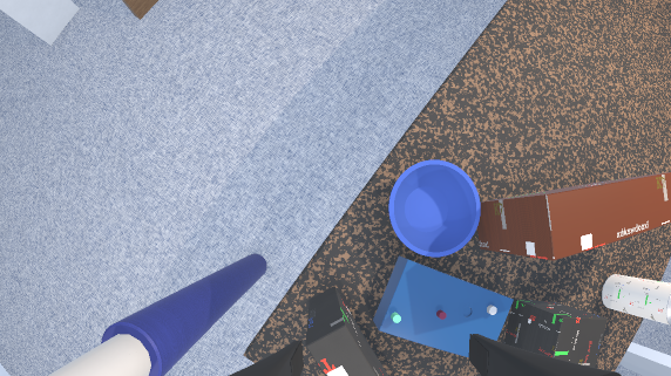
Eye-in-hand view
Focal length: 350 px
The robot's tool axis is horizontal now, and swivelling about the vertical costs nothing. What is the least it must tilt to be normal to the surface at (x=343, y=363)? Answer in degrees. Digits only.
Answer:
90
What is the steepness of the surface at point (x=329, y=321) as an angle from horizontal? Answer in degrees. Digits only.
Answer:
90
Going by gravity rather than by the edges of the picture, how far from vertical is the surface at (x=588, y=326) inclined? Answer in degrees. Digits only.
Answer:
90
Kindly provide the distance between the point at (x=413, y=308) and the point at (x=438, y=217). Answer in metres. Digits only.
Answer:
0.110
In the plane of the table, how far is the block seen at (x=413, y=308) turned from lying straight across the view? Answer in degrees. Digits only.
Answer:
22
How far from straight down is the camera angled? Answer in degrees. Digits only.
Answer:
6
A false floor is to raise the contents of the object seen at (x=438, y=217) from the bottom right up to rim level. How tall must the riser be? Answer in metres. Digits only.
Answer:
0.035
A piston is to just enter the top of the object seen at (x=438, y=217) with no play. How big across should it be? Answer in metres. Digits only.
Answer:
0.092
